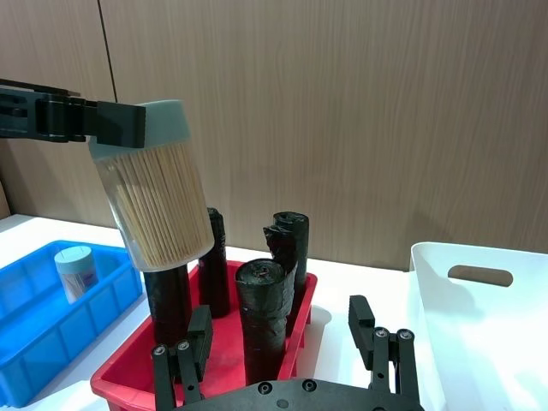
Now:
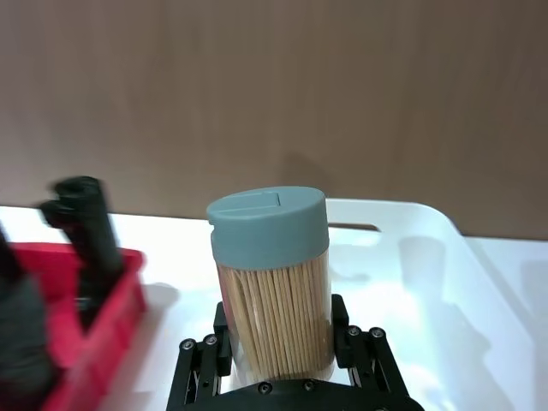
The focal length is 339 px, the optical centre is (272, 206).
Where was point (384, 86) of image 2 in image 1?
[510, 158]
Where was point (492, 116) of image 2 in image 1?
out of view
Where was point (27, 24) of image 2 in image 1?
[238, 112]
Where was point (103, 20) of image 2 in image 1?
[290, 109]
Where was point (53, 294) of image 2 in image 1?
[236, 304]
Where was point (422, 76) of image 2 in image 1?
[546, 151]
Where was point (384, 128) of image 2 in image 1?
[509, 192]
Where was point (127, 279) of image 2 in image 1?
[308, 294]
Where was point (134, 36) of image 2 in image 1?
[310, 119]
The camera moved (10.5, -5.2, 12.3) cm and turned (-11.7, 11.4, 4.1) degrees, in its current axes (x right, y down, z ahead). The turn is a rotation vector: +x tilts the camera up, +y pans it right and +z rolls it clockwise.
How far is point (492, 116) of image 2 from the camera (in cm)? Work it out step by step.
In image 1: out of view, so can't triangulate
Depth ≈ 40.4 cm
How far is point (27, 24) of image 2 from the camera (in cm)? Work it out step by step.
In image 1: (238, 112)
Lens distortion: small
Without the rotation = (238, 112) rotated by (11.7, -11.4, -4.1) degrees = (151, 31)
Shift in x = 151 - 27 = 124 px
Pixels from centre = 151 - 272 = -121 px
Depth = (focal length · move right - pixels from centre · move ahead) / shift = (339 · 10.5 - (-121) · 12.3) / 124 = (3559.5 - (-1488.3)) / 124 = 5047.8 / 124 = 40.7 cm
